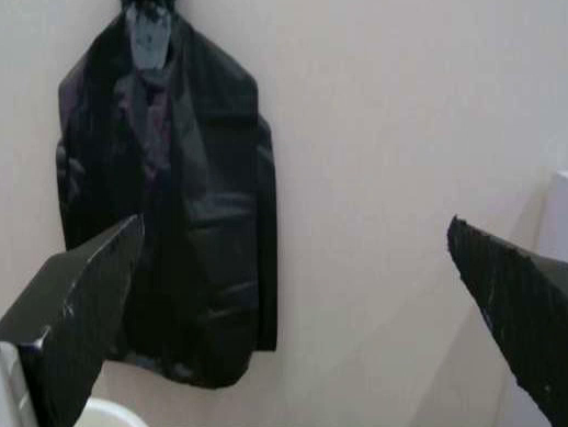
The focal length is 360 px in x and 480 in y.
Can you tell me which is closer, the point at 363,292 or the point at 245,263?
the point at 245,263

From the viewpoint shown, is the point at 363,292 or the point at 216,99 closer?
the point at 216,99

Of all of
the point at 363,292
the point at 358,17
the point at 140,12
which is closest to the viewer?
the point at 140,12

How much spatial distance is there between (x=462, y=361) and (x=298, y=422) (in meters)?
0.278

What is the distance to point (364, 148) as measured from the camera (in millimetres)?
501

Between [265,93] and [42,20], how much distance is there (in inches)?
11.82

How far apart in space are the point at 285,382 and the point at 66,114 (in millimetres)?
447

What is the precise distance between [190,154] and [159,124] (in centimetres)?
4.5

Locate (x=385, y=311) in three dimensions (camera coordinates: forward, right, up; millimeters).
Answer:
(566, 156, -114)

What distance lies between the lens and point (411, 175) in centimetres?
51.3

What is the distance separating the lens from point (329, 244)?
533 mm

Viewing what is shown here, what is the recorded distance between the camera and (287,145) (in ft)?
1.623

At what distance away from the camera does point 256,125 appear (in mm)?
465

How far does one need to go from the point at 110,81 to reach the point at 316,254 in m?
0.330

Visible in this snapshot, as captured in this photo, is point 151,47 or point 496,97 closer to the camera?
point 151,47

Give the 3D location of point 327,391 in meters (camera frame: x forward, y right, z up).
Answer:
(0.601, 0.071, -0.224)

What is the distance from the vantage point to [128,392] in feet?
1.935

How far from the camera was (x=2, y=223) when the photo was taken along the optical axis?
50.4 cm

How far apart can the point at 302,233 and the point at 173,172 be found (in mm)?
200

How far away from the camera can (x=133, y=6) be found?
15.47 inches

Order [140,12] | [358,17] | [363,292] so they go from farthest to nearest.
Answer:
[363,292] > [358,17] > [140,12]

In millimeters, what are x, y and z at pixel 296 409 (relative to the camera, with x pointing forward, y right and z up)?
(609, 20, -252)

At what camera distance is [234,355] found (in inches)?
19.02
